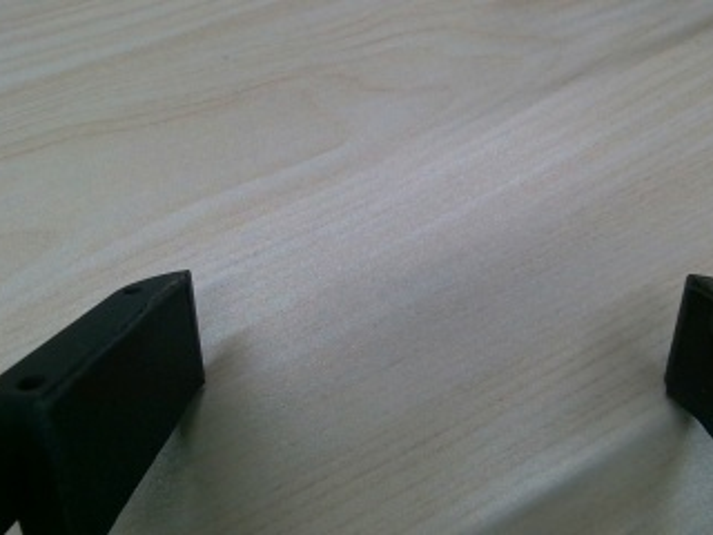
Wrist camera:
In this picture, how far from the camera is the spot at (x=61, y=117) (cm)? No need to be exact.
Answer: 13 cm
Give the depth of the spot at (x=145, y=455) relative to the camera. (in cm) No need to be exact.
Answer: 7 cm
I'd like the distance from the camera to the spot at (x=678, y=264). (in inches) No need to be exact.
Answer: 4 in
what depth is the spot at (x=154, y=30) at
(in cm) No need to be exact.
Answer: 15 cm
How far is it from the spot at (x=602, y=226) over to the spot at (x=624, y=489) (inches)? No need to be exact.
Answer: 2 in
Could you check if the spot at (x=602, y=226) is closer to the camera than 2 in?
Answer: nope
